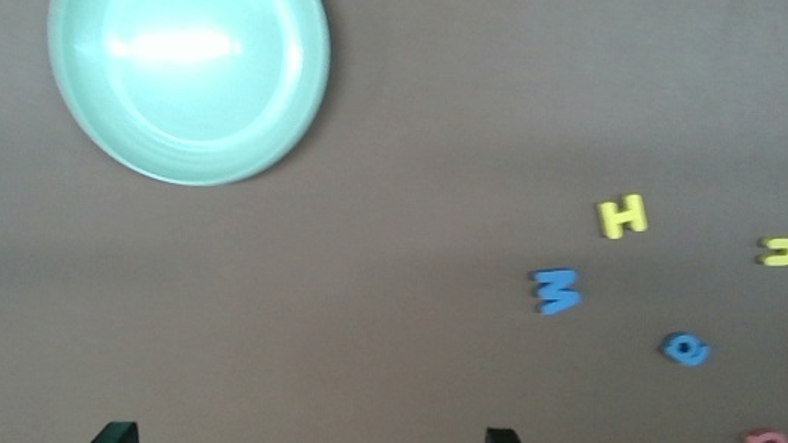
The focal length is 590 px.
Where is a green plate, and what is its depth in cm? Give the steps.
Location: (188, 23)
Opposite edges: (49, 40), (328, 40)
Apparent size = 328 − 49 = 279 px
Real size ≈ 20.2 cm
Depth = focal length × real size ÷ apparent size = 590 × 20.2 ÷ 279 = 42.7 cm
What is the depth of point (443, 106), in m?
0.46
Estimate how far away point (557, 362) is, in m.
0.51
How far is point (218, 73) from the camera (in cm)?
44.6
